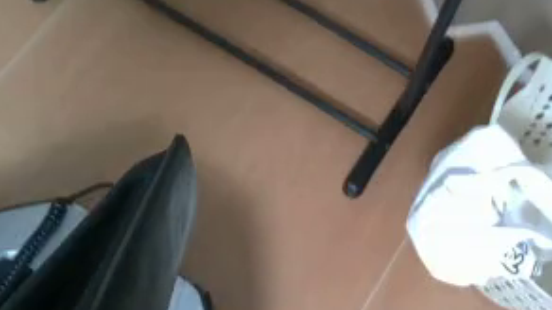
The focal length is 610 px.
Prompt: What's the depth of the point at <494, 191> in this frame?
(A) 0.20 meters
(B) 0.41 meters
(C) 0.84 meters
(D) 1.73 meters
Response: (C)

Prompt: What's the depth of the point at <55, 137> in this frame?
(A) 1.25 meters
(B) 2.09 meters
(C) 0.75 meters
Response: (A)

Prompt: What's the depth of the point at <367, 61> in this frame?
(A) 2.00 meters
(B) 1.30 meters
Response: (B)

